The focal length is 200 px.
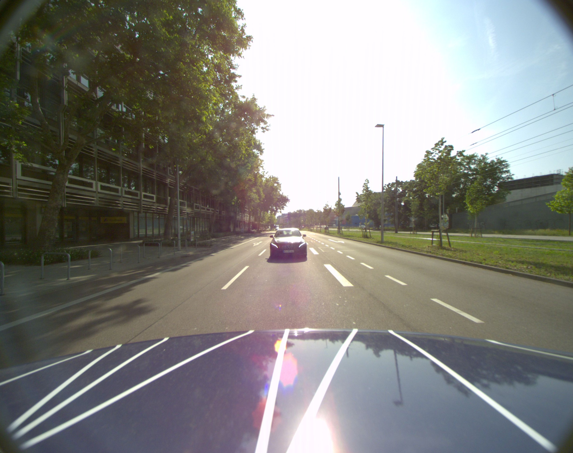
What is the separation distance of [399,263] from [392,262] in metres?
0.24

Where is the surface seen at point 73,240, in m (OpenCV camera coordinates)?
(-20.55, 1.09, 19.30)

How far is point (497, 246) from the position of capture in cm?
1266

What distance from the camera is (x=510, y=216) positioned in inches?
1403

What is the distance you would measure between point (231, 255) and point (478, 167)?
73720 mm

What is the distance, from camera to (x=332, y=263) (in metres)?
8.67

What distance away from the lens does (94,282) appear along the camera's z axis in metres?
6.72

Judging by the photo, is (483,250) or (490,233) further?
(490,233)

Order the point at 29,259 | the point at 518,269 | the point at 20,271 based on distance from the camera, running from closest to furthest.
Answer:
the point at 518,269
the point at 20,271
the point at 29,259

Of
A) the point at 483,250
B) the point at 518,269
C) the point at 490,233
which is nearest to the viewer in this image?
the point at 518,269

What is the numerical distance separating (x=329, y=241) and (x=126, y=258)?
16174mm

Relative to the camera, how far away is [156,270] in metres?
8.55

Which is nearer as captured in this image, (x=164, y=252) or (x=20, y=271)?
(x=20, y=271)

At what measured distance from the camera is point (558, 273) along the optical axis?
574cm

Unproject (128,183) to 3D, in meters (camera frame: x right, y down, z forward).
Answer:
(-16.98, -4.88, 21.50)

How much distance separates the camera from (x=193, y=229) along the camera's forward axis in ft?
119

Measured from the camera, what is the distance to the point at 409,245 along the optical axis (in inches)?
547

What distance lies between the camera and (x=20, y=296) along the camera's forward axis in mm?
5345

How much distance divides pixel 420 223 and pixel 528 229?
70.0 ft

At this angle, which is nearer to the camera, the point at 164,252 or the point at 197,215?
the point at 164,252

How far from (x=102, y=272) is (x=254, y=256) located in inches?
254

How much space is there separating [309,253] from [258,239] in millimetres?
15334

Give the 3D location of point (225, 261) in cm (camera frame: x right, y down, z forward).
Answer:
(-316, 167, 1020)
